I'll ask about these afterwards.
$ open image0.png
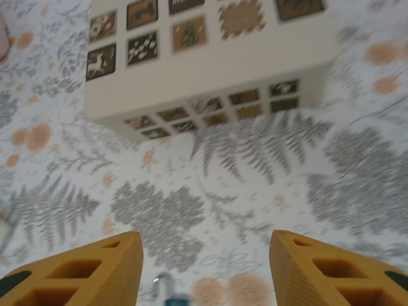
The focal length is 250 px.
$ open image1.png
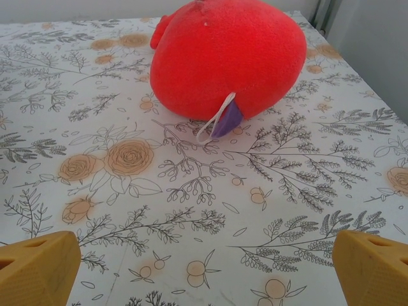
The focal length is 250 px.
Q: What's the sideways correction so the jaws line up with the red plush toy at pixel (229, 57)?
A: Right: 16 mm.
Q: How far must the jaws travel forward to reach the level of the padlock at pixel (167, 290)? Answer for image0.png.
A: 102 mm.
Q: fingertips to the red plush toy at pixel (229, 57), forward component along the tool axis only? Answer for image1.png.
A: 107 mm.
